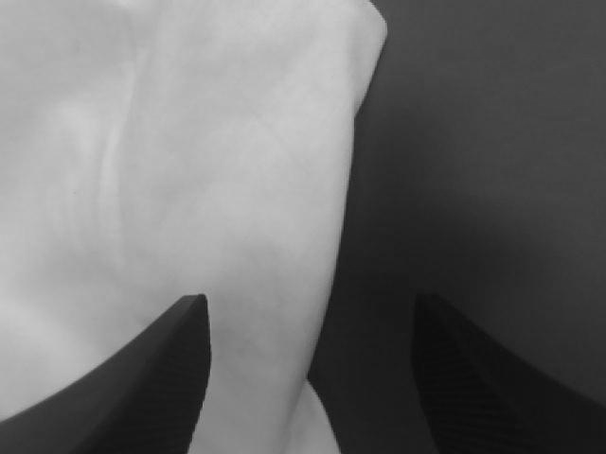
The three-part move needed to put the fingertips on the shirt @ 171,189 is 5 centimeters left, 2 centimeters up and 5 centimeters forward.
